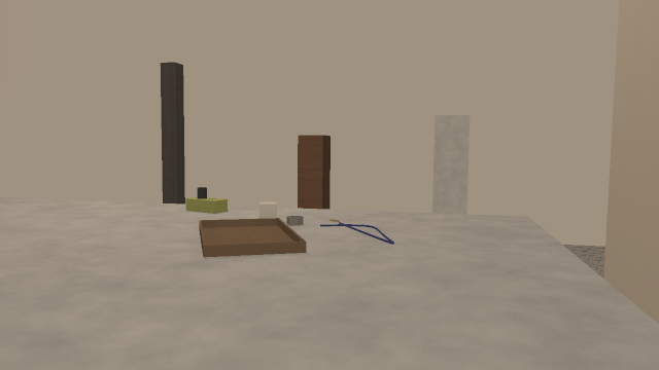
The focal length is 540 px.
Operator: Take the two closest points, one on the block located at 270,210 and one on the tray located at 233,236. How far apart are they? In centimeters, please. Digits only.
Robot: 6.3
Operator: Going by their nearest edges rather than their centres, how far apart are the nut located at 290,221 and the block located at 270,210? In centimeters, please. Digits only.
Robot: 3.7
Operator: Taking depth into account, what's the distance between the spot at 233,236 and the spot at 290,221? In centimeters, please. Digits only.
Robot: 15.1
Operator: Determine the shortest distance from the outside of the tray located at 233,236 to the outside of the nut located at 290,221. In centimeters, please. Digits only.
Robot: 2.3
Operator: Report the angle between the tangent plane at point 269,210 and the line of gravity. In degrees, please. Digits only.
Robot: 0
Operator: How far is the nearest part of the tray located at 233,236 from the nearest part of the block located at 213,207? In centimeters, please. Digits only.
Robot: 18.0
